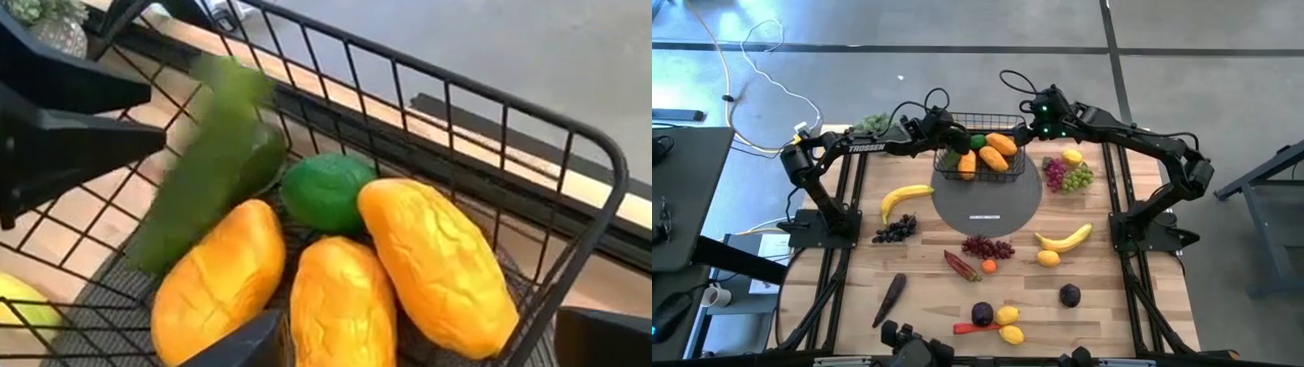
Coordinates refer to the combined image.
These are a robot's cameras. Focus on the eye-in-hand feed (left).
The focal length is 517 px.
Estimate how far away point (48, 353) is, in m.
0.380
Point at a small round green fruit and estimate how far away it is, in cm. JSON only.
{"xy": [327, 189], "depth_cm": 31.0}
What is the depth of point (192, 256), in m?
0.322
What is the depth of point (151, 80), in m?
0.441
